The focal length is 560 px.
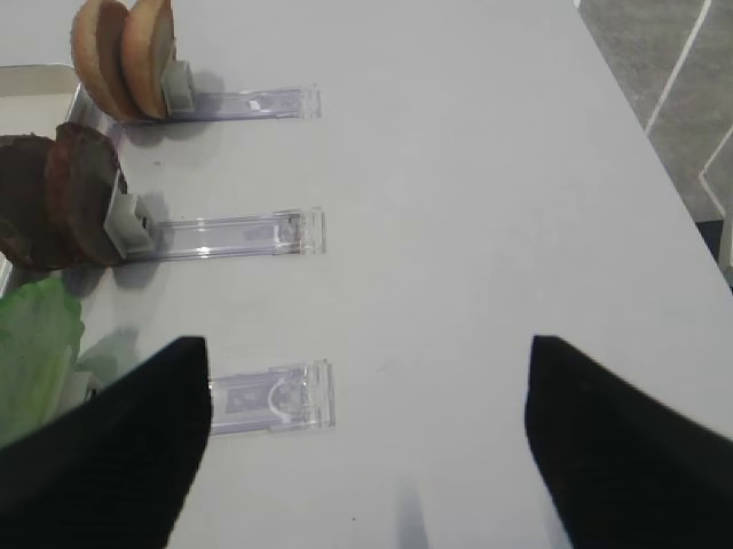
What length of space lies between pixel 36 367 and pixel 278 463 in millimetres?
132

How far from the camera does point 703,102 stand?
1627 mm

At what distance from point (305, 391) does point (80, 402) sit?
0.391 feet

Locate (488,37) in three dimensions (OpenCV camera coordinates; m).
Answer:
(0.119, -0.221, 0.565)

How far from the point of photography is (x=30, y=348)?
0.270 m

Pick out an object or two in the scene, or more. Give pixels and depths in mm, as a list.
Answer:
- lettuce [34, 343]: 275 mm
- grey tiled floor [676, 69]: 1719 mm

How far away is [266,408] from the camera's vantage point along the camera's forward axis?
328 mm

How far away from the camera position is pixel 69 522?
67mm

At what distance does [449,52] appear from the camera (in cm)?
54.9

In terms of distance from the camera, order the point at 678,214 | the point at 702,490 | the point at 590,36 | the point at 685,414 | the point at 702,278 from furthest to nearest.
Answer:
the point at 590,36 > the point at 678,214 > the point at 702,278 > the point at 685,414 > the point at 702,490

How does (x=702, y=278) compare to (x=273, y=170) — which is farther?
(x=273, y=170)

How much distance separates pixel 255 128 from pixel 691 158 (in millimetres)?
1390

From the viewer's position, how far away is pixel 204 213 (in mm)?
419

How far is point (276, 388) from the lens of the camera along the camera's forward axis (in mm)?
336

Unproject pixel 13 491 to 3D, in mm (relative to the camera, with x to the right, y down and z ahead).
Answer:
(-40, 26, 63)

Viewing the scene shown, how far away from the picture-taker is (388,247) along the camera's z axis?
1.317ft

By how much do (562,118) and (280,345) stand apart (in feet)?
1.038

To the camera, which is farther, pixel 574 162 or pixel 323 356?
pixel 574 162
